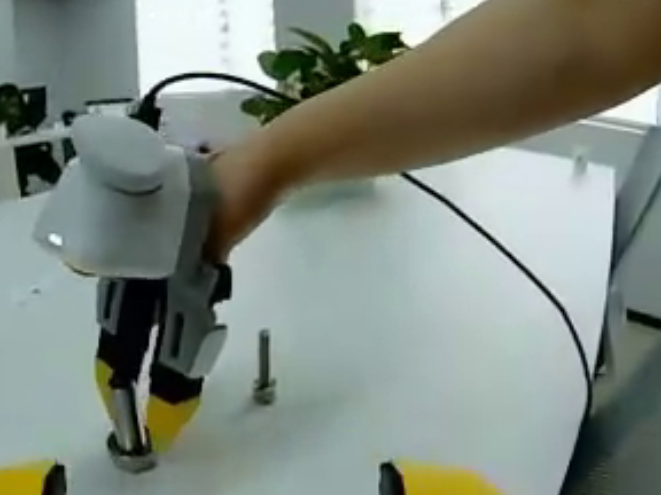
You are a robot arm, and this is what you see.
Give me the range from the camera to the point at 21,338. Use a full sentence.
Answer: The image puts the point at 21,338 at a depth of 41.6 centimetres.
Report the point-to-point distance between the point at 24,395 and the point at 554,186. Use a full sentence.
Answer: The point at 24,395 and the point at 554,186 sit about 134.5 centimetres from each other.
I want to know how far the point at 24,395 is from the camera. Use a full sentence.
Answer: The camera sees the point at 24,395 at a depth of 33.0 centimetres.
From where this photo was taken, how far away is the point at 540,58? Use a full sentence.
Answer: In this image, the depth of the point at 540,58 is roughly 23.4 centimetres.
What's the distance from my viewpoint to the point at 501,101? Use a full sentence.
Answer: The camera's distance to the point at 501,101 comes out to 24.7 centimetres.
